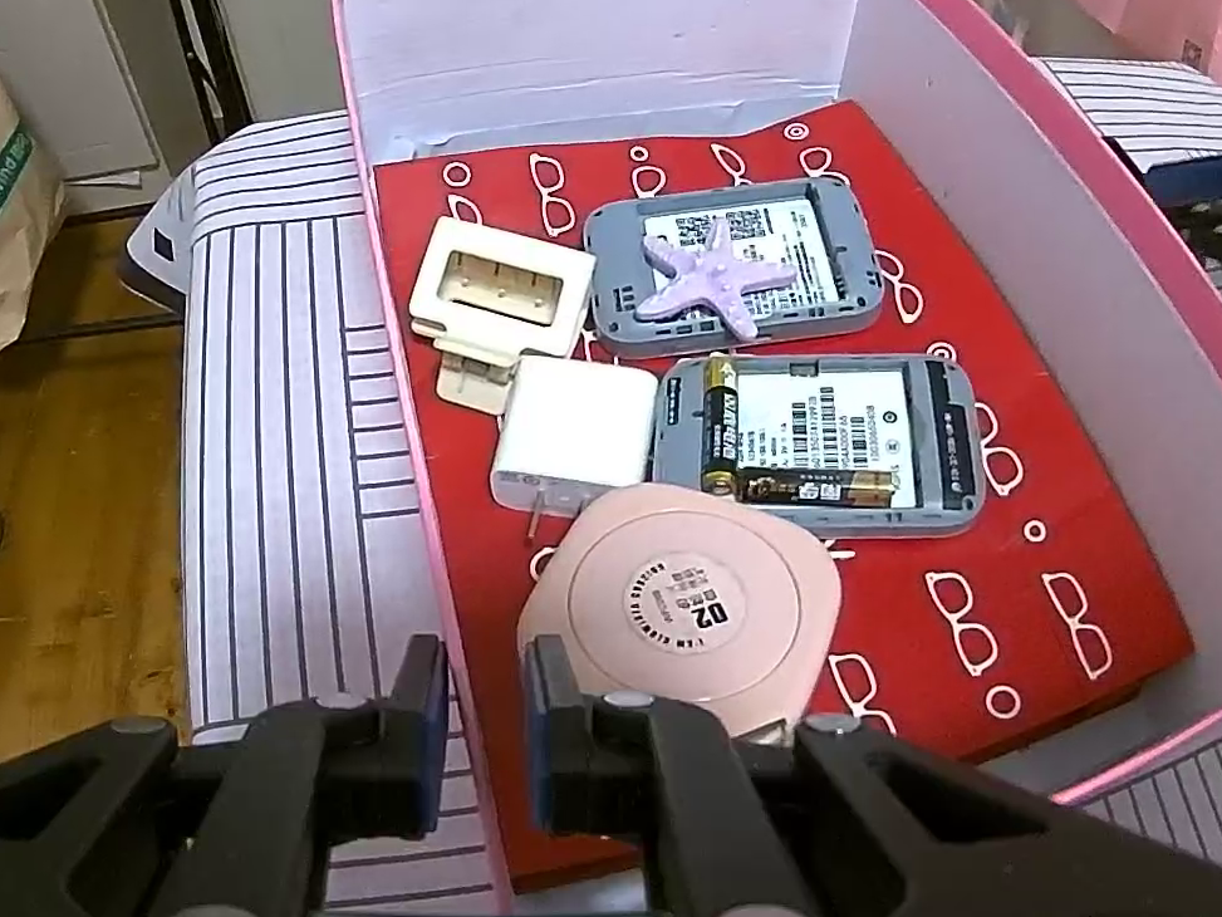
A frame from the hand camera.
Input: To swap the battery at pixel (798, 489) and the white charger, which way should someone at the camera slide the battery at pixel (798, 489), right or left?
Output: left
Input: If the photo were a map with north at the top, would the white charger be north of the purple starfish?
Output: no
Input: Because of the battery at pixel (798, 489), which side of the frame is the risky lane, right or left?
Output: right
